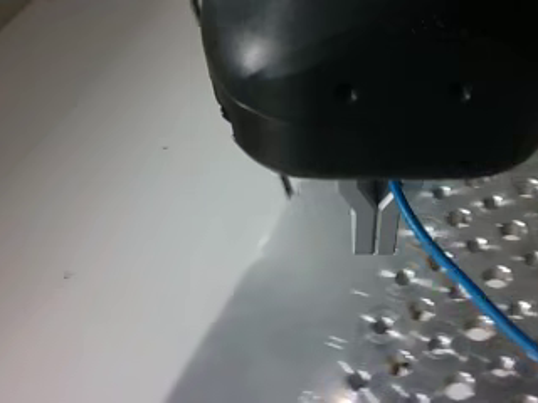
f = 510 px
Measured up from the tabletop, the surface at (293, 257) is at 0.00 m.
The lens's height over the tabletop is 0.16 m.
